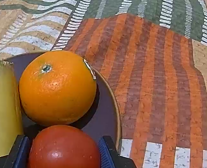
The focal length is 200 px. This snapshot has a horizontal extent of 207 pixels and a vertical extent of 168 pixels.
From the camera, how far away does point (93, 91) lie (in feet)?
0.480

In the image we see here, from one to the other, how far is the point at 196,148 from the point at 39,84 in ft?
0.427

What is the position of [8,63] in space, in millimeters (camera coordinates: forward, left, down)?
(135, 70, -17)

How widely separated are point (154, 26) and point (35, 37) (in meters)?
0.162

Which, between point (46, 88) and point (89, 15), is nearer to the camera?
point (46, 88)

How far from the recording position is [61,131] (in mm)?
108

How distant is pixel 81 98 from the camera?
13.8 cm

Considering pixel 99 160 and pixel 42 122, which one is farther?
pixel 42 122

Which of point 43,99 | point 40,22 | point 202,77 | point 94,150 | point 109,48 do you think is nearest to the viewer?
point 94,150

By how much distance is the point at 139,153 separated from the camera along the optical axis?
0.138 metres

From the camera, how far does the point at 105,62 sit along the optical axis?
0.739 ft

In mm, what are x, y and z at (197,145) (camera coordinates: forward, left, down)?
(140, -77, 46)

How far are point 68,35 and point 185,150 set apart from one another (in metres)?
0.199

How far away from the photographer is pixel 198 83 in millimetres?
182

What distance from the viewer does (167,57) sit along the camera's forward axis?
0.776 feet

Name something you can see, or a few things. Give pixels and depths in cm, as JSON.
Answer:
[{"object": "dark purple plate", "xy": [109, 105], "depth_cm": 15.2}, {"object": "patchwork bedspread", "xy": [163, 60], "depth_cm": 23.0}]

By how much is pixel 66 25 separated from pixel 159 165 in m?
0.220

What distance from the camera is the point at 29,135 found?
0.484 ft
